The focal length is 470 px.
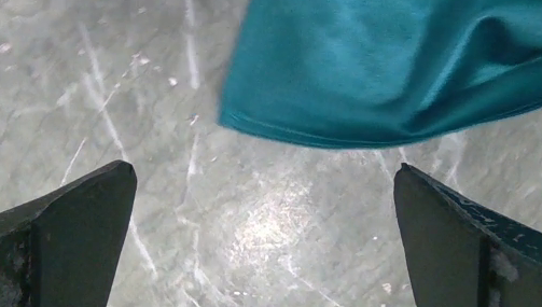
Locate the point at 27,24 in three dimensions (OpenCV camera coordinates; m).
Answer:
(-0.107, -0.057, 0.201)

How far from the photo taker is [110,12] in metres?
0.202

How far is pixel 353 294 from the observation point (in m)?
0.265

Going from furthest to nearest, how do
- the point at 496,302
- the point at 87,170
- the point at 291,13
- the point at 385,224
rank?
the point at 385,224 → the point at 87,170 → the point at 291,13 → the point at 496,302

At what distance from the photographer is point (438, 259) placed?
109 millimetres

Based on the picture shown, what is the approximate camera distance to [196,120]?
222 mm

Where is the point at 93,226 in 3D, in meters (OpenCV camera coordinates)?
(-0.045, 0.018, 0.120)

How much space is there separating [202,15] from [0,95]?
3.89 inches

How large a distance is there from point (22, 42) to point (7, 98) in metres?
0.027

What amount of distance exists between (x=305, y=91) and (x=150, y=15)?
0.257ft

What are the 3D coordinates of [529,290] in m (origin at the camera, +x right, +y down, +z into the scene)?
(0.039, 0.020, 0.070)

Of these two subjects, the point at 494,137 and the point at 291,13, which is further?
the point at 494,137

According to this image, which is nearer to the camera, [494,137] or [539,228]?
[494,137]

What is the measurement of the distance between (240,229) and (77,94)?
0.104 metres

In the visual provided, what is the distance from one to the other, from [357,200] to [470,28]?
0.101 m

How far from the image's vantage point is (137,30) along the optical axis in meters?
0.206

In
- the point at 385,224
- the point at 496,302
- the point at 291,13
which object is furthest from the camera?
the point at 385,224

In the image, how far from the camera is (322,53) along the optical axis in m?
0.214

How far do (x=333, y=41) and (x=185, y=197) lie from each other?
0.346 feet

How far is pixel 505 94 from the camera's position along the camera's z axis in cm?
22.8

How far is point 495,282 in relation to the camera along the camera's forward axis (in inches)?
3.17

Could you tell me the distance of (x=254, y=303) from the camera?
26.2 cm

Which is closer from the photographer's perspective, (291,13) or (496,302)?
(496,302)
